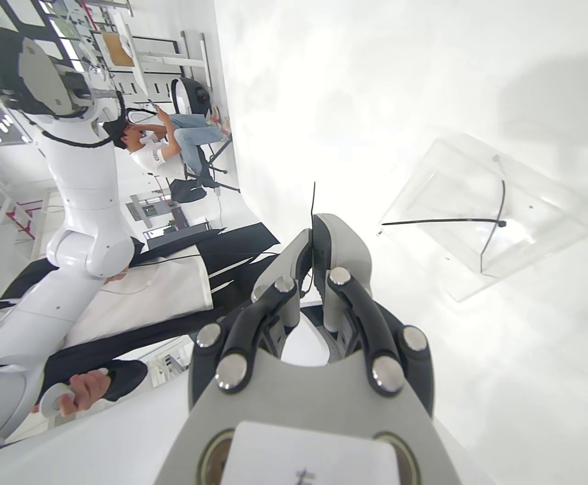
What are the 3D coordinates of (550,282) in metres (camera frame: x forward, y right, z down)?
(0.143, 0.167, 0.039)

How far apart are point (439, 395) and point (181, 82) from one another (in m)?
3.05

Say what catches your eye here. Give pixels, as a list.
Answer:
- clear tray (482, 258)
- thin black zip tie (314, 197)

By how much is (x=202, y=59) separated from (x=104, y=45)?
3.004ft

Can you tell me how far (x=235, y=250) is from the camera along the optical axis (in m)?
0.85

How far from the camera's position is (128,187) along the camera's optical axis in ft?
14.52

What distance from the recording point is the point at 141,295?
632 mm

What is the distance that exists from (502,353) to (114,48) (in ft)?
11.02

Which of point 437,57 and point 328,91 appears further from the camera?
point 328,91

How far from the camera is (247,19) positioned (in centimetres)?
32.2

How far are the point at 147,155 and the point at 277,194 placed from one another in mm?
2185

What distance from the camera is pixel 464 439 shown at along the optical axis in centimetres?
24.5

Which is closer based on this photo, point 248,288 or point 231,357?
point 231,357

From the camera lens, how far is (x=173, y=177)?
2.13m

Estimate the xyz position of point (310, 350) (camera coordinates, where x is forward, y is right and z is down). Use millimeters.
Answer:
(427, -3, 260)

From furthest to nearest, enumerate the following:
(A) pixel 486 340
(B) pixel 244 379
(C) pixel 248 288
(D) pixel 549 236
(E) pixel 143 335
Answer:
(C) pixel 248 288
(E) pixel 143 335
(A) pixel 486 340
(D) pixel 549 236
(B) pixel 244 379

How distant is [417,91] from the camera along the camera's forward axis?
0.560ft

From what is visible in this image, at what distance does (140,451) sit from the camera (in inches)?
10.88
